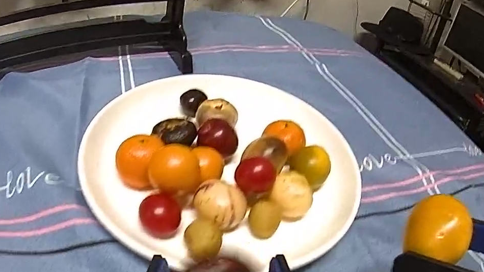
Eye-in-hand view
Of the red fruit at column 159, row 212 and the white oval plate, the one in front from the camera's view is the red fruit.
Width-wise, the red fruit at column 159, row 212 comes in at 3.0 centimetres.
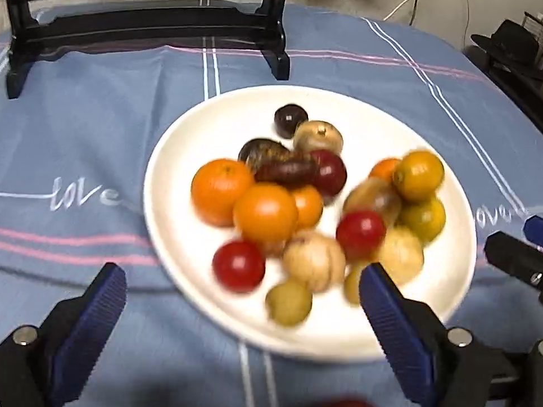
Of the red fruit at column 239, row 263 and the white plate, the one in front from the camera's view is the red fruit.
